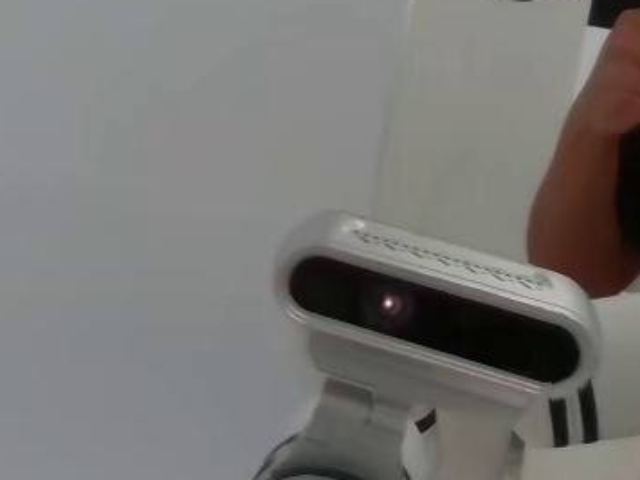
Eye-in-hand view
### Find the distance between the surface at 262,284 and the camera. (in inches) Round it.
About 30in.

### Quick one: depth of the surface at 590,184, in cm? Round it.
About 77cm.

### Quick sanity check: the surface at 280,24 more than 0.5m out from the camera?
Yes.

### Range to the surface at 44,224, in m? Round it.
About 0.75m.

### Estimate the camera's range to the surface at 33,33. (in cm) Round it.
About 76cm.

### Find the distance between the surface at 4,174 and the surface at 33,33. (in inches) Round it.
About 4in.

